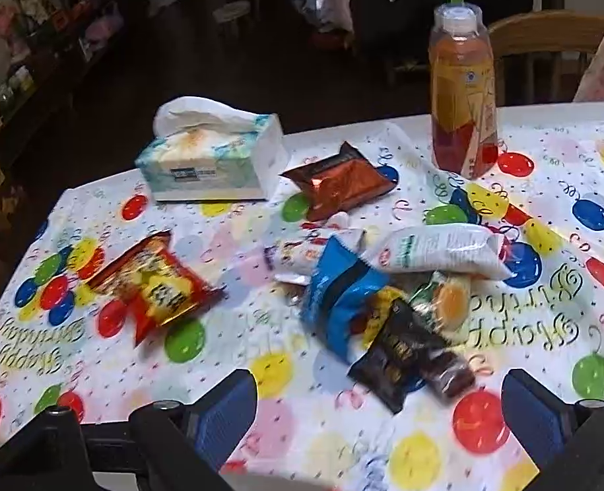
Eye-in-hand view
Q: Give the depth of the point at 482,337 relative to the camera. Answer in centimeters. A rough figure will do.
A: Approximately 38 cm
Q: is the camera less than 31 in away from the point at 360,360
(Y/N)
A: Y
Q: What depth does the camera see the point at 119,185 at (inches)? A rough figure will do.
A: Approximately 27 in
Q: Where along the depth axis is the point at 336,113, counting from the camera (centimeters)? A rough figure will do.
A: Approximately 200 cm
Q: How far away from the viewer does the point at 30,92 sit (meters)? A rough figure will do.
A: Approximately 2.57 m
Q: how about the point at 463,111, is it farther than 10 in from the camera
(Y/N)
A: Y
